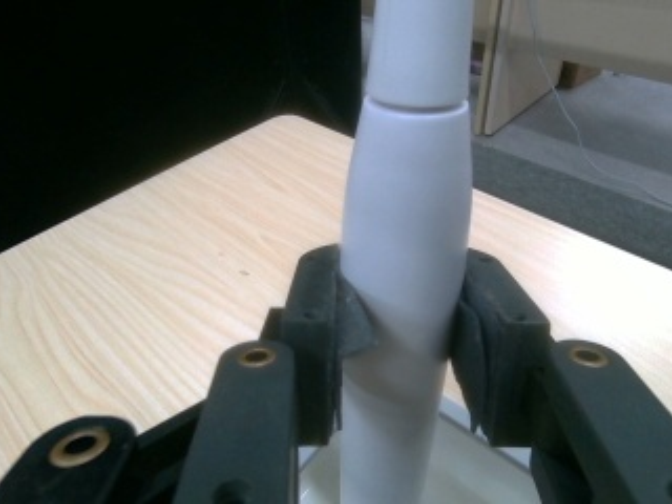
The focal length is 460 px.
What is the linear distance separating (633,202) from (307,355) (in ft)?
5.656

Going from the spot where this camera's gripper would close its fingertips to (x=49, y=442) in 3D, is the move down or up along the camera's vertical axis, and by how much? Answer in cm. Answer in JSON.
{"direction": "down", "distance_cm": 1.8}

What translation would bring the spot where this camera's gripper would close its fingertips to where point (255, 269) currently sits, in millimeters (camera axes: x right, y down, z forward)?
(-76, 7, 247)

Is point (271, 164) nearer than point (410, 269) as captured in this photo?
No

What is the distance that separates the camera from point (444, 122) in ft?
0.240

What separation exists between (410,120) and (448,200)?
0.051ft

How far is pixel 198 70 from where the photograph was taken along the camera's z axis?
747 mm

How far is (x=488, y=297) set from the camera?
8.1cm

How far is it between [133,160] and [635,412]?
0.769 m

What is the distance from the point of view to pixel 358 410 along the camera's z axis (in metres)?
0.105

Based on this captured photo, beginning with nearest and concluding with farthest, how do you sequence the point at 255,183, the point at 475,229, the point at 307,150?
the point at 475,229 < the point at 255,183 < the point at 307,150

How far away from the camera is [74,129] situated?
639 mm

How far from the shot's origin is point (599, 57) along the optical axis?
1407 mm

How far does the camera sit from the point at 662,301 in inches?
12.19

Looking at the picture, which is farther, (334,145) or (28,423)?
(334,145)

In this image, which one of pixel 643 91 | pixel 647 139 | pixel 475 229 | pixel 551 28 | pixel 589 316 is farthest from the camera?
pixel 643 91

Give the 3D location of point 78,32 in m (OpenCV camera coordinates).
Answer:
(-0.332, -0.284, 0.598)

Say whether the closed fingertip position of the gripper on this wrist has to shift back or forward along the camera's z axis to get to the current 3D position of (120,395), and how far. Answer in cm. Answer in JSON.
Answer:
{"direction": "forward", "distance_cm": 17.6}

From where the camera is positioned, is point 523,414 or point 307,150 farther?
point 307,150

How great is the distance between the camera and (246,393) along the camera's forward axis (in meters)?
0.062

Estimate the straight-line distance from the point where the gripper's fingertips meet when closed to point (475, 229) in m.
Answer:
0.284

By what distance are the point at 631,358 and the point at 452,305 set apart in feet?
0.840

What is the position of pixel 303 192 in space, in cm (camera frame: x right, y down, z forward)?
(-3.0, -5.6, 43.1)

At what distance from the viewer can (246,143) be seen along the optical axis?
503mm

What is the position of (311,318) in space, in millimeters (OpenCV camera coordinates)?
(-4, 11, 75)

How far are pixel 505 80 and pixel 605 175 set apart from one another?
521mm

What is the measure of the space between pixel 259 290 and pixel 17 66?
0.472 metres
